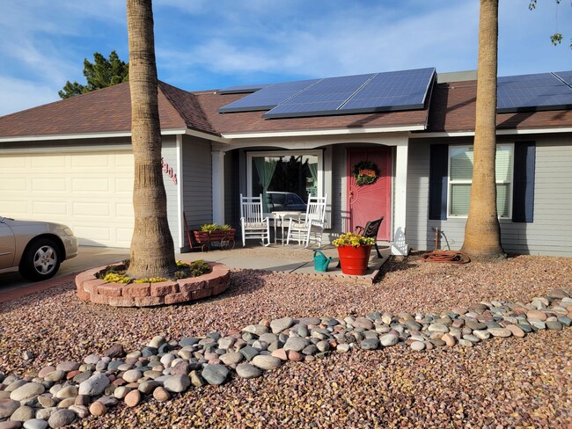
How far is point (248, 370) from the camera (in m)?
3.03
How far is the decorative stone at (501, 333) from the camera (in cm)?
382.0
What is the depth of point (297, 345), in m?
3.51
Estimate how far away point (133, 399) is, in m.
2.65
